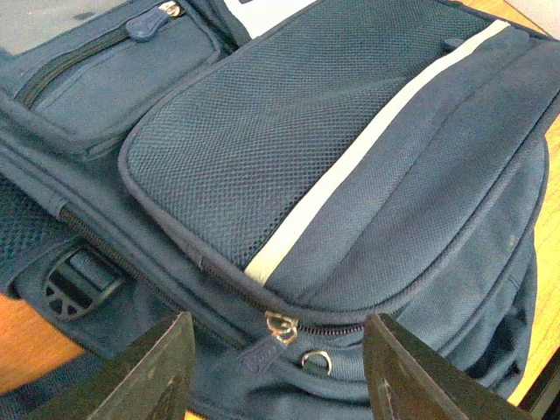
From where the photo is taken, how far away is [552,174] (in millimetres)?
347

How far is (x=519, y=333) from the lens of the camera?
248mm

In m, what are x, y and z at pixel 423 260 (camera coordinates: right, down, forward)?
(0.057, 0.019, 0.132)

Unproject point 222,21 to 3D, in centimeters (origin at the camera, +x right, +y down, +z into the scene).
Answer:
(-3.3, -11.7, 20.9)

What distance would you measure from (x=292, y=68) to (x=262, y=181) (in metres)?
0.081

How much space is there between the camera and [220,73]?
0.179 metres

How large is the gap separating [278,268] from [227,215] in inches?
1.16

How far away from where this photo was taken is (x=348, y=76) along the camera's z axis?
19.1cm

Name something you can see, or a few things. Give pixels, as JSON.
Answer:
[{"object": "mesh pocket", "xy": [262, 131]}, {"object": "black buckle", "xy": [79, 284]}]

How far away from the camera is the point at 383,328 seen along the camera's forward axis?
8.2cm

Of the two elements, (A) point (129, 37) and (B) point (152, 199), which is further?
(A) point (129, 37)

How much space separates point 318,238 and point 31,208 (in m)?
0.171

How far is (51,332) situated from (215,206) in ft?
0.514

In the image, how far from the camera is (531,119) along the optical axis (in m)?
0.169

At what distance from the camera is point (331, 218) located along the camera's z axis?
13.5 centimetres

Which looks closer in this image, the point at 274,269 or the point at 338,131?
the point at 274,269

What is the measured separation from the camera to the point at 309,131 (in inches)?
6.23

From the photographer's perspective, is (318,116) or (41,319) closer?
(318,116)
